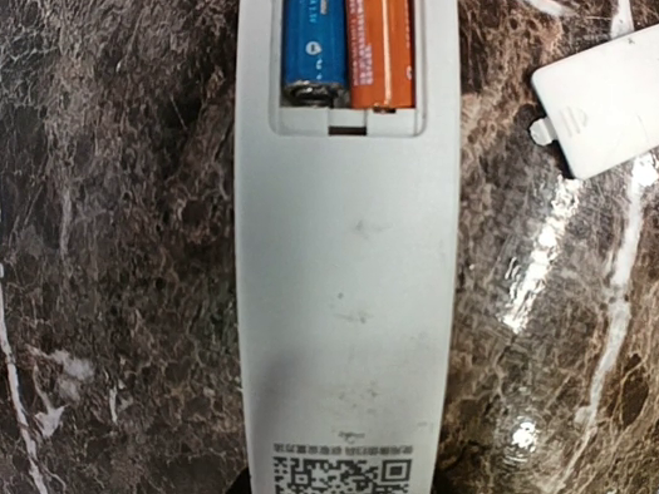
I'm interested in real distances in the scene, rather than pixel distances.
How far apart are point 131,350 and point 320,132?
75mm

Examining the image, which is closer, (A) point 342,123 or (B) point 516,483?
(A) point 342,123

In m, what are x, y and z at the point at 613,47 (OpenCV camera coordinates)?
(0.059, -0.042, 0.069)

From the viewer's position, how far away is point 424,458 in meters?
0.07

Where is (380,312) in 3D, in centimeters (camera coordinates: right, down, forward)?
(0.8, 1.0, 6.7)

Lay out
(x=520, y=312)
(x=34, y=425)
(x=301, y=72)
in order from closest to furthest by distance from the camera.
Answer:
(x=301, y=72) < (x=520, y=312) < (x=34, y=425)

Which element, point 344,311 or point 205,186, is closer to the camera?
point 344,311

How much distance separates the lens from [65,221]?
99mm

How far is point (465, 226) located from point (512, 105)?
0.03m

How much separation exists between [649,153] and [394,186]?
6.1cm

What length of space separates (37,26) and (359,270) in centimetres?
11.4

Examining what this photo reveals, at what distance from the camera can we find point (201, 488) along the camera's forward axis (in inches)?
4.11

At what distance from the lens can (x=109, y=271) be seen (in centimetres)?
9.8

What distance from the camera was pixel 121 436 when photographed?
106 mm

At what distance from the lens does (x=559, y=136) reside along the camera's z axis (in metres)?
0.08

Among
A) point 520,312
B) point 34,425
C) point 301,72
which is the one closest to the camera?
point 301,72

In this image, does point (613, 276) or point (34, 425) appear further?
point (34, 425)

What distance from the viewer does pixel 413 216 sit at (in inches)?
2.55

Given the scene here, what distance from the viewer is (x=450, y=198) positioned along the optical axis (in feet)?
0.21

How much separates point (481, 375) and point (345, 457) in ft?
0.12

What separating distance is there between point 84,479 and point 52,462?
15 millimetres

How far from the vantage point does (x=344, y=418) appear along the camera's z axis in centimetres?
7.0

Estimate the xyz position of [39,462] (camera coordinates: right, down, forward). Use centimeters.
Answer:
(-10.5, 7.7, 11.7)
